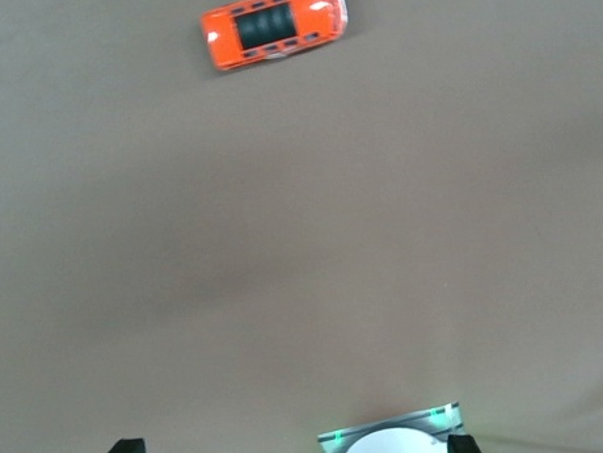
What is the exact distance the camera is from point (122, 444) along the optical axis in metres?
0.149

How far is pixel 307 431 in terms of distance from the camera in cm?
66.2

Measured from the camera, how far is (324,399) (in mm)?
641

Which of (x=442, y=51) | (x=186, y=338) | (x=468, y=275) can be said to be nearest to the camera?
(x=442, y=51)

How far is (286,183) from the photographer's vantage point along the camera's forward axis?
53.6 centimetres

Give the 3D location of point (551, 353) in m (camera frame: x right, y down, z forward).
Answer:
(0.313, 0.159, 0.610)

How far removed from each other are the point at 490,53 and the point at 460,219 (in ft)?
0.559

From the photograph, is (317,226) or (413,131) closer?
(413,131)

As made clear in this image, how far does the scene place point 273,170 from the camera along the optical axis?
532 mm

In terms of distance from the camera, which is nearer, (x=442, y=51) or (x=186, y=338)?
(x=442, y=51)

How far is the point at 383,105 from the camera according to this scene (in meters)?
0.504

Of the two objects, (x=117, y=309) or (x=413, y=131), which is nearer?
(x=413, y=131)

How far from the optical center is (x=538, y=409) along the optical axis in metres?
0.646

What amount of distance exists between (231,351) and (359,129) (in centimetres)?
30.4

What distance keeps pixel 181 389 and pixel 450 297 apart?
35.1cm

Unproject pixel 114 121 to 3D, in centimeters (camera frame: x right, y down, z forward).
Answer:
(-18.3, -10.3, 51.7)

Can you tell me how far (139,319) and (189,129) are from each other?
9.23 inches

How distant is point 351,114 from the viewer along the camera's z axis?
50.8 cm

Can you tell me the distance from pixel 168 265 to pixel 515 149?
39.3 centimetres

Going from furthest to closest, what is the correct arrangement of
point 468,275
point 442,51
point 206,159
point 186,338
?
point 186,338 > point 468,275 > point 206,159 > point 442,51

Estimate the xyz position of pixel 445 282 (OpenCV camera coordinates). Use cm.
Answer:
(16.6, 6.5, 57.5)

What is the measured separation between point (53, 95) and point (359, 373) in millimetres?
454

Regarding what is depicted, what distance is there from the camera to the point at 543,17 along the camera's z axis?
0.469 meters
